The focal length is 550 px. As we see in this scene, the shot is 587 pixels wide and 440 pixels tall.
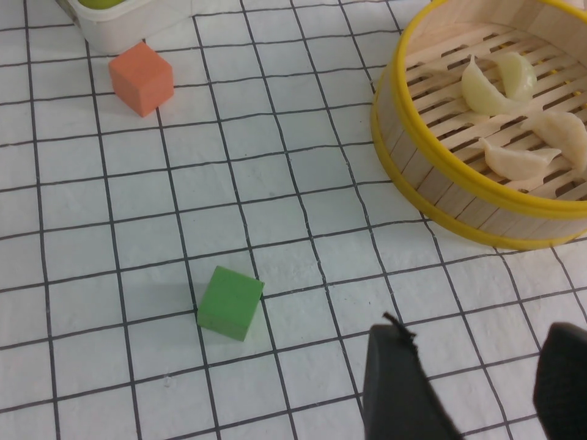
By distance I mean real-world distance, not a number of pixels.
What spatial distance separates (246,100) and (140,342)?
0.226 metres

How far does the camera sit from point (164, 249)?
0.403m

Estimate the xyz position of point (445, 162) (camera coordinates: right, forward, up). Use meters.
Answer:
(0.105, 0.391, 0.040)

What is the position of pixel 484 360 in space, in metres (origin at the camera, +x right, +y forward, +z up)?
(0.139, 0.412, -0.103)

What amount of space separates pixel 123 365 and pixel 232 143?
19.7 cm

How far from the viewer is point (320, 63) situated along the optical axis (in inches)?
20.27

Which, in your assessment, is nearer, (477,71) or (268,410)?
(268,410)

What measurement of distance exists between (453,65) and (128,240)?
1.026ft

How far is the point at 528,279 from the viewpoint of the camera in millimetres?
454

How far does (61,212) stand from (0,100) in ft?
0.380

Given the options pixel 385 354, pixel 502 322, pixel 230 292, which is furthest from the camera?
pixel 502 322

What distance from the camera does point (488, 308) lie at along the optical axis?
434 mm

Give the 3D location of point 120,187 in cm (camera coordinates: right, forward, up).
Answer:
(-13.4, 42.0, 2.5)

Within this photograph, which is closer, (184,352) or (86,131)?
(184,352)

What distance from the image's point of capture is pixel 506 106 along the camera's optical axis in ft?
1.485

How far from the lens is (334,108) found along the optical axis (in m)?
0.493

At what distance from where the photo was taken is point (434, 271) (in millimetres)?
438

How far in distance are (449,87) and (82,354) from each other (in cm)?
35.5

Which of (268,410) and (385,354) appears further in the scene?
(268,410)

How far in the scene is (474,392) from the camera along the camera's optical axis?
1.309 feet

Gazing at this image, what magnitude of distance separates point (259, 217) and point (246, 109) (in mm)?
104

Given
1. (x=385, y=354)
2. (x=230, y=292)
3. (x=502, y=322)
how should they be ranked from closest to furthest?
1. (x=385, y=354)
2. (x=230, y=292)
3. (x=502, y=322)

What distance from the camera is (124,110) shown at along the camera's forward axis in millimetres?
451
